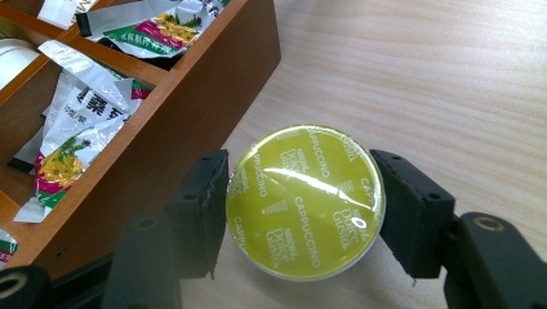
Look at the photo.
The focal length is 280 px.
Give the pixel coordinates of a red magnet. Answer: No red magnet in this image.
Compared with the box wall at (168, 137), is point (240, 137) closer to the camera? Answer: No.
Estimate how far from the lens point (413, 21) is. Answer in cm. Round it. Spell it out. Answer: Seventeen centimetres.
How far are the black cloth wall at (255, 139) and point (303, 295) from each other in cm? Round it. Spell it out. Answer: Not found.
